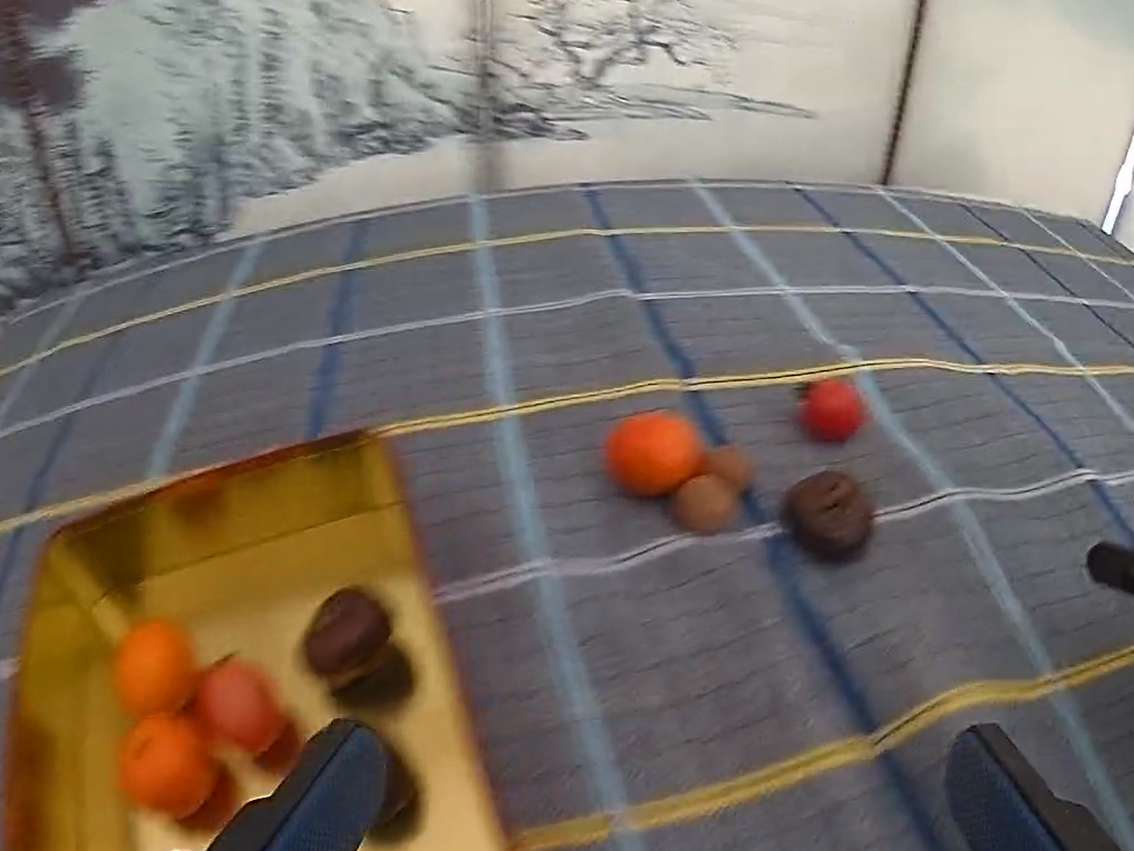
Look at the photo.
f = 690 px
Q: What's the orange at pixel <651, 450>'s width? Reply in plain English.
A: The physical width of the orange at pixel <651, 450> comes out to 0.042 m.
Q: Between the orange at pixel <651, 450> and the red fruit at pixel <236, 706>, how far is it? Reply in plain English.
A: The direct distance between the red fruit at pixel <236, 706> and the orange at pixel <651, 450> works out to 0.199 m.
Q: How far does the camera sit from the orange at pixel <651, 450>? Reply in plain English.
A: From the viewpoint of this photo, the orange at pixel <651, 450> is 0.299 m away.
